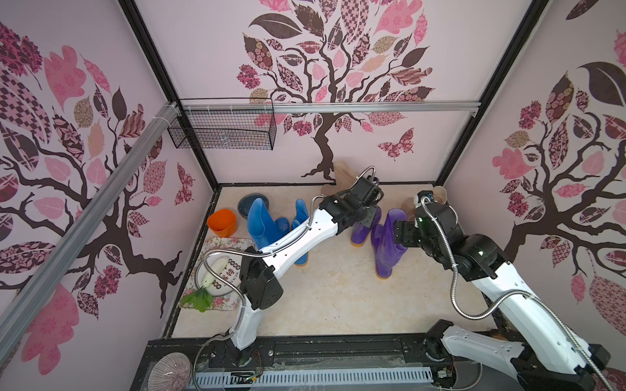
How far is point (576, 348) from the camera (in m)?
0.379
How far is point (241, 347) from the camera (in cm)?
61.8
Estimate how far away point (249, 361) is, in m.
0.726
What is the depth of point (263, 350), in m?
0.750
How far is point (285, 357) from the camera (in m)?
0.738
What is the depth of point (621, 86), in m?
0.529
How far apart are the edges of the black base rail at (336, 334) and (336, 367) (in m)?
0.092
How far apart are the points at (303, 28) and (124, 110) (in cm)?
59.9
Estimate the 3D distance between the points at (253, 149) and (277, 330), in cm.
65.3
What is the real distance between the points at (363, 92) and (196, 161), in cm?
80.0
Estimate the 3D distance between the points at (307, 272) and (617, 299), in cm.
82.5
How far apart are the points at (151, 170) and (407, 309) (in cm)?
101.1
